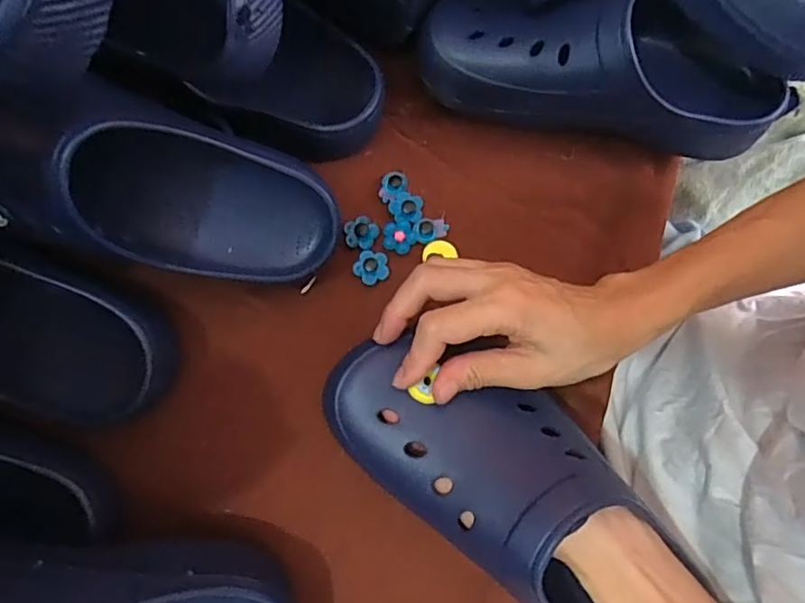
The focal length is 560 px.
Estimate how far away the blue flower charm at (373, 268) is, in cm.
39.9
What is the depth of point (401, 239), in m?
0.401
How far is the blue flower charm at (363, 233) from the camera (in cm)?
40.3
